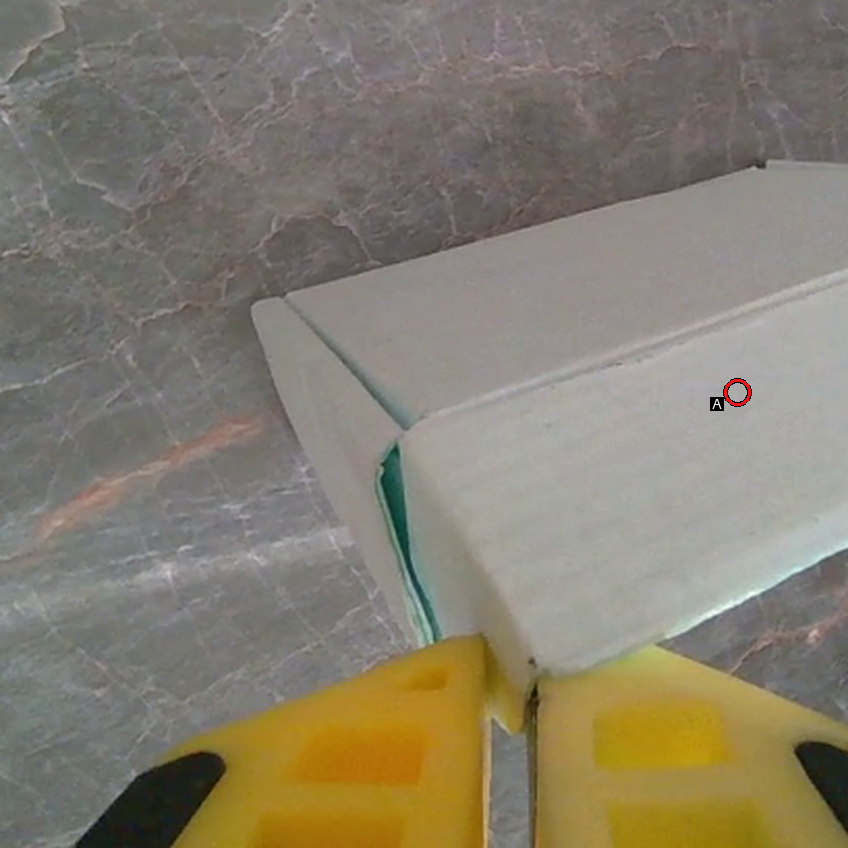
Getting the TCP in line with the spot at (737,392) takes 0.029 meters right and 0.022 meters up.
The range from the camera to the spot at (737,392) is 0.104 meters.
